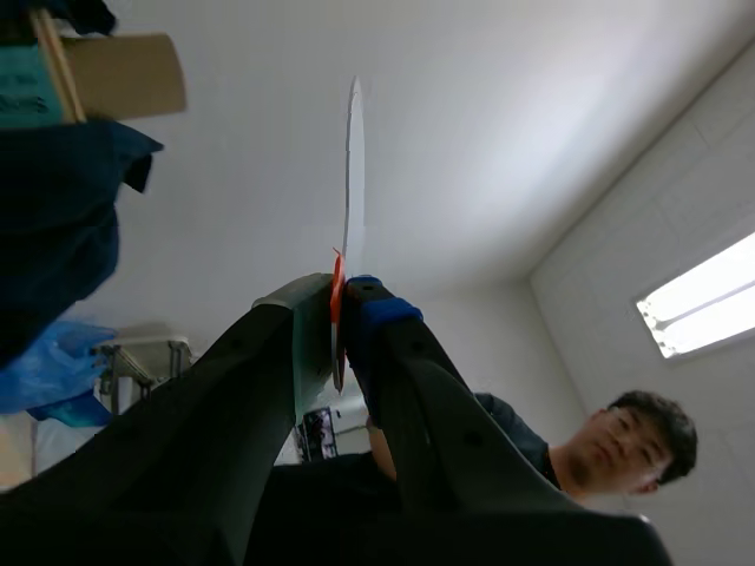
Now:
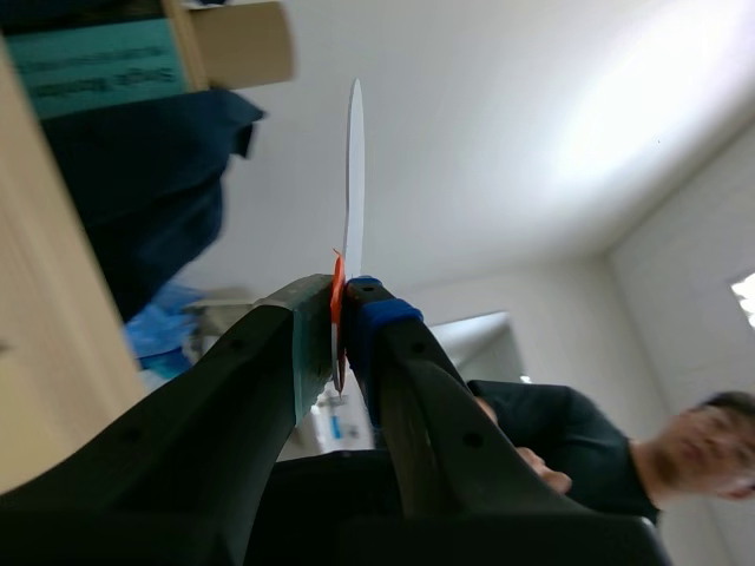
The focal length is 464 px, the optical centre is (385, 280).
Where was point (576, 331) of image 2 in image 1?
[501, 353]
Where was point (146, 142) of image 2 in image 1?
[14, 174]
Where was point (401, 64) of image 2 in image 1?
[316, 97]
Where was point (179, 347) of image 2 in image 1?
[90, 390]
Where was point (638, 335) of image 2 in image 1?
[559, 354]
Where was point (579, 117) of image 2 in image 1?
[490, 150]
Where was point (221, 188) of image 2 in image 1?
[112, 222]
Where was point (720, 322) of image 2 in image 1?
[628, 338]
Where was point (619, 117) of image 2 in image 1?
[527, 150]
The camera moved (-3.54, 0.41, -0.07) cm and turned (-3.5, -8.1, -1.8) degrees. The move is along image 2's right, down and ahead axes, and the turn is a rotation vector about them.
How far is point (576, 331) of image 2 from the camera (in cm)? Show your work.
Same point in image 1: (501, 353)
Lens distortion: small
With the camera's turn undone = (501, 353) rotated by (3.5, 8.1, 1.8) degrees = (570, 332)
Shift in x = 570 - 576 = -6 px, too small to triangulate
Depth ≈ 253.8 cm
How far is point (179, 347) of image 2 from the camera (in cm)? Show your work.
Same point in image 1: (90, 390)
Lens distortion: small
With the camera's turn undone = (90, 390) rotated by (3.5, 8.1, 1.8) degrees = (175, 346)
Shift in x = 175 - 179 = -4 px, too small to triangulate
Depth ≈ 203.7 cm
